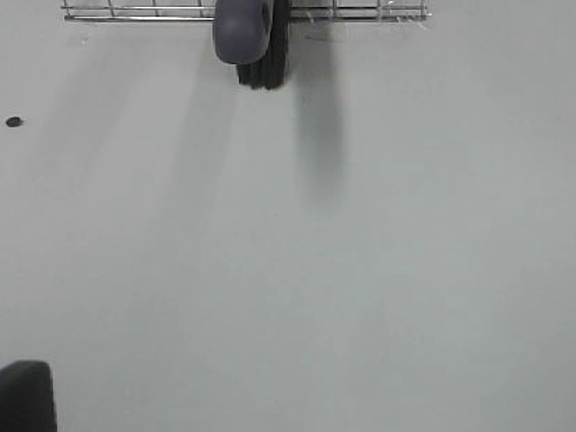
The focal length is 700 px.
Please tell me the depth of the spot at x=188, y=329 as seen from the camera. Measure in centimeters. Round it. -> 40 cm, roughly.
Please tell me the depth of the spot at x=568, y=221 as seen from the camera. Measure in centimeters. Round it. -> 43 cm, roughly.
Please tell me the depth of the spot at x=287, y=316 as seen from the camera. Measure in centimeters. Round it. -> 40 cm, roughly.
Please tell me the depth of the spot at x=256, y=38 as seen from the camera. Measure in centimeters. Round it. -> 36 cm, roughly.
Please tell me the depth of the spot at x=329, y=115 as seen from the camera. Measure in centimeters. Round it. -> 51 cm, roughly.
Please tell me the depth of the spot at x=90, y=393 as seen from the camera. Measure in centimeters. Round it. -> 38 cm, roughly.
